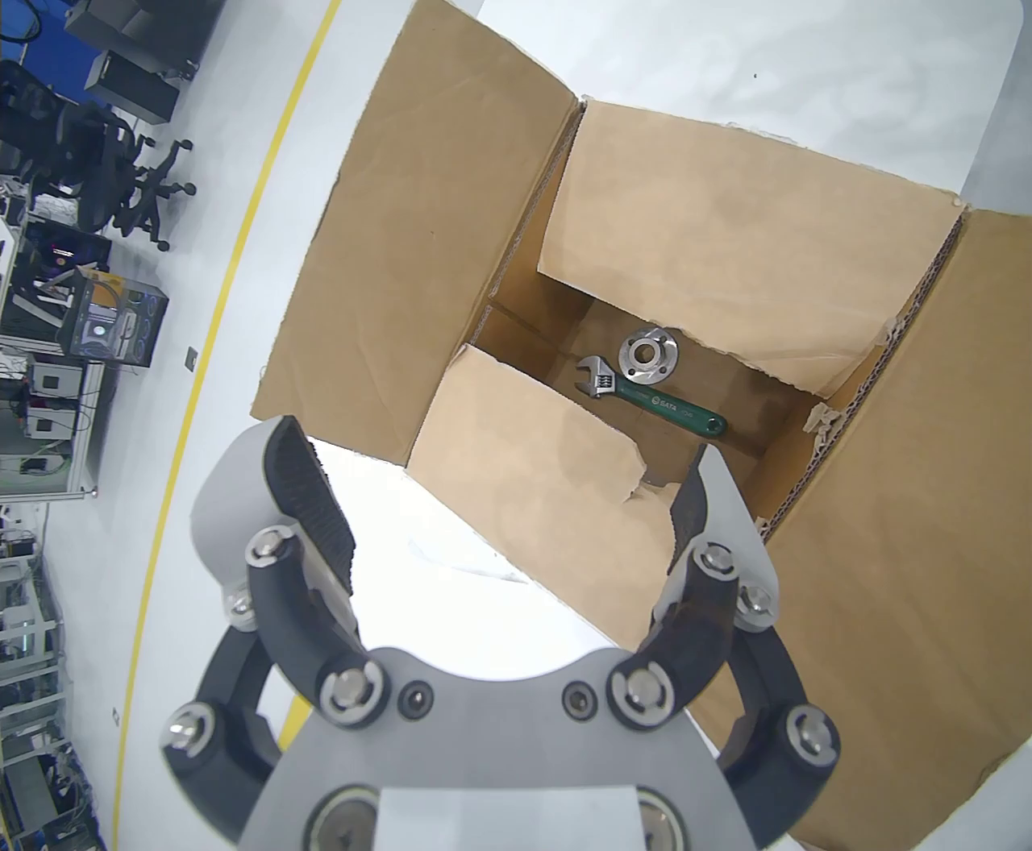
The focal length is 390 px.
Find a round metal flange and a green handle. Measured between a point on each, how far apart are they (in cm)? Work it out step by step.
Round metal flange: at (647, 359), depth: about 38.5 cm
Green handle: at (686, 415), depth: about 35.9 cm
Gap across the image: about 6.3 cm
Depth gap = 38.5 - 35.9 = 2.6 cm
Distance = sqrt(gap across the image^2 + depth gap^2) = sqrt(6.3^2 + 2.6^2) = 6.8 cm
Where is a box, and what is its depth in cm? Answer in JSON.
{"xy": [503, 226], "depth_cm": 28.1}
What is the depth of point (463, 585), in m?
0.469
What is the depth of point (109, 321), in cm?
200.5
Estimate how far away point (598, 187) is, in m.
0.269
